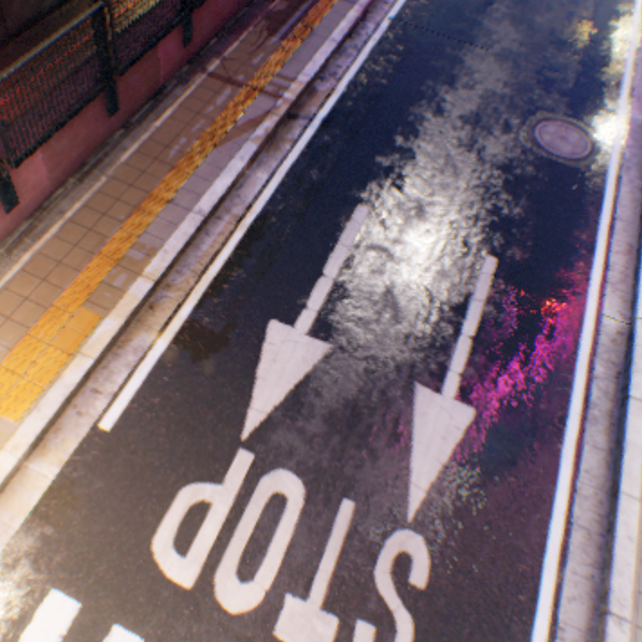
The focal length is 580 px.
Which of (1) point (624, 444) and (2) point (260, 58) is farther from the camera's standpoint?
(2) point (260, 58)

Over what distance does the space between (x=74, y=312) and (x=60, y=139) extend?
2572mm

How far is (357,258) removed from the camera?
28.6 feet

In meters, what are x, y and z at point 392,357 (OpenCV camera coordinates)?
(0.91, 0.48, 7.84)

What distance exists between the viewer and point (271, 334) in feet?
25.3

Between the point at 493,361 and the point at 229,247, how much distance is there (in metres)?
4.02

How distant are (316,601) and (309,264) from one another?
4.46 meters

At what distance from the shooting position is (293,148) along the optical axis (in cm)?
986

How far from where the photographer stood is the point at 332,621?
596 centimetres

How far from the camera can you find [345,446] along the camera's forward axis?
702cm

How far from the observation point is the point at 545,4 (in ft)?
46.7

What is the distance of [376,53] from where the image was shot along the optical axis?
11.9 metres

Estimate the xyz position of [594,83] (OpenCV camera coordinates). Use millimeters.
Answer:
(5648, -4991, 12511)

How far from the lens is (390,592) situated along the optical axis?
6.22 metres

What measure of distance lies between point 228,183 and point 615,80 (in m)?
9.08

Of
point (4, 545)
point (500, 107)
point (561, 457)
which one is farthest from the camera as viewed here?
point (500, 107)

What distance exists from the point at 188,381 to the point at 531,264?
5.58m

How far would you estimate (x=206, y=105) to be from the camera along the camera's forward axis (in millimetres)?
9819

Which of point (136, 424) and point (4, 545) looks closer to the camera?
point (4, 545)

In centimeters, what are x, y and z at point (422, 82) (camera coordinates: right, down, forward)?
(198, -479, 1160)

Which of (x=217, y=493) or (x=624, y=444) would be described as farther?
(x=624, y=444)

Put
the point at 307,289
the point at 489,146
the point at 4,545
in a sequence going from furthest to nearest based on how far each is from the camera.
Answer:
the point at 489,146, the point at 307,289, the point at 4,545

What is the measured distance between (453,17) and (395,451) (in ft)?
35.1
